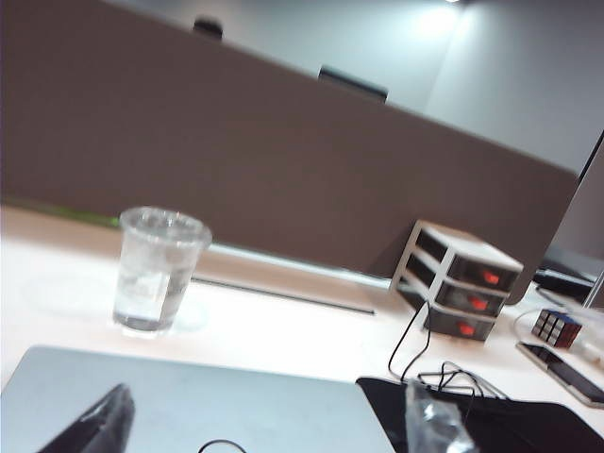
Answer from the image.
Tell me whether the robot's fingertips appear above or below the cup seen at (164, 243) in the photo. below
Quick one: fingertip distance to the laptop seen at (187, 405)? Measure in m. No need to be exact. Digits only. 0.31
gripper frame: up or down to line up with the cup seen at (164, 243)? down
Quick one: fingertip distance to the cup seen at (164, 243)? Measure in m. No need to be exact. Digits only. 0.37
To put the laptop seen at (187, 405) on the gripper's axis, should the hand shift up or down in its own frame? down
